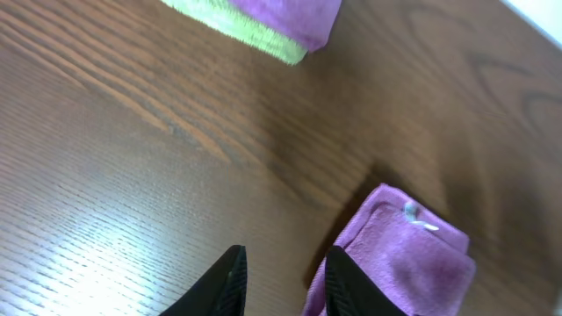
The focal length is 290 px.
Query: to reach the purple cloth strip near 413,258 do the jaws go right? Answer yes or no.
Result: yes
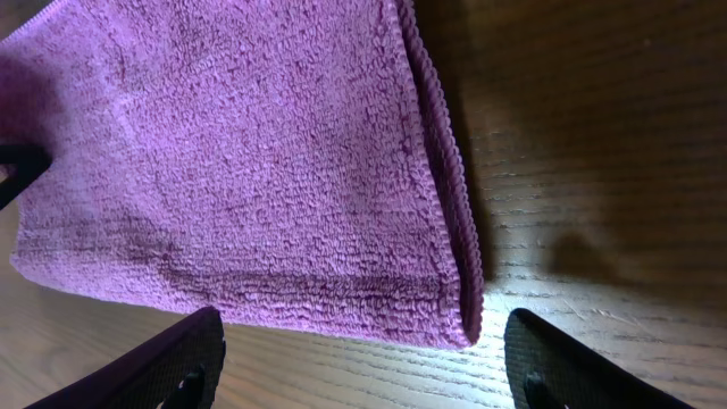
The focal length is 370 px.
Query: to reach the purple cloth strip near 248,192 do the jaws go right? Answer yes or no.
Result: no
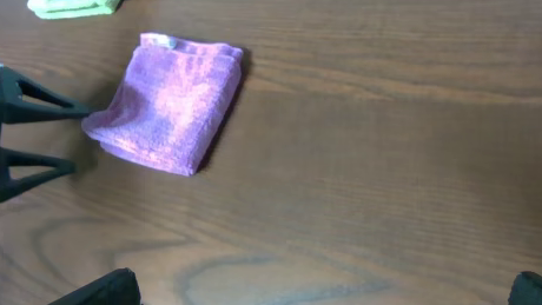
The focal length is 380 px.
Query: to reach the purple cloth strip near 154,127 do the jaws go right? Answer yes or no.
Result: no
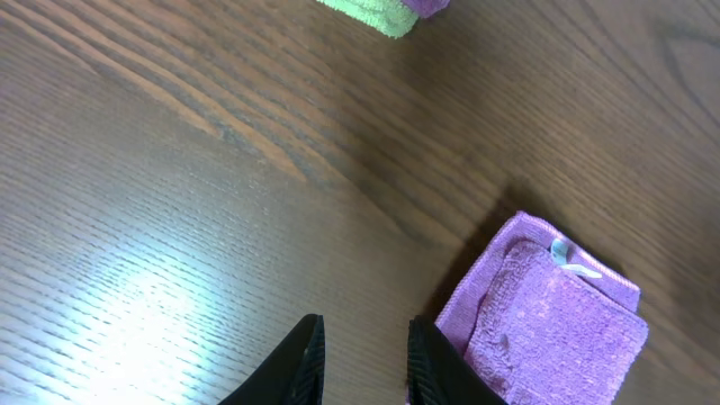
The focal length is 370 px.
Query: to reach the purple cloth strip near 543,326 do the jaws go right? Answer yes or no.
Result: yes
